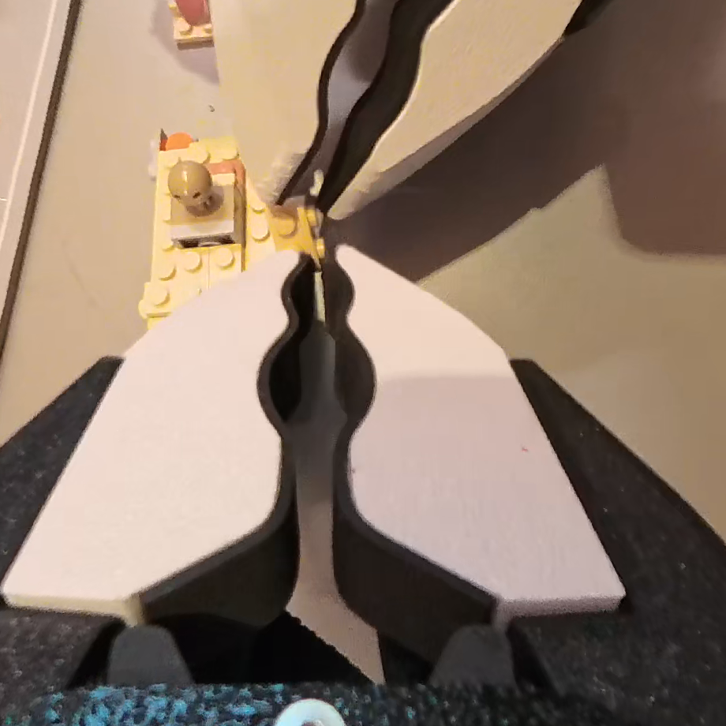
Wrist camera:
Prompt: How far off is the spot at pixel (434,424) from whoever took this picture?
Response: 86 millimeters

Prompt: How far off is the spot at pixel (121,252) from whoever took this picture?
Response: 199 millimeters

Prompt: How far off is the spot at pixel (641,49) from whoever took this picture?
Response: 188 millimeters

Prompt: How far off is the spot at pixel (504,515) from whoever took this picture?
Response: 75 millimeters

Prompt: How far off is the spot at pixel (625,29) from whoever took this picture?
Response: 188 millimeters

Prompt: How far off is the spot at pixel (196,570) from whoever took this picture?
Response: 67 millimeters

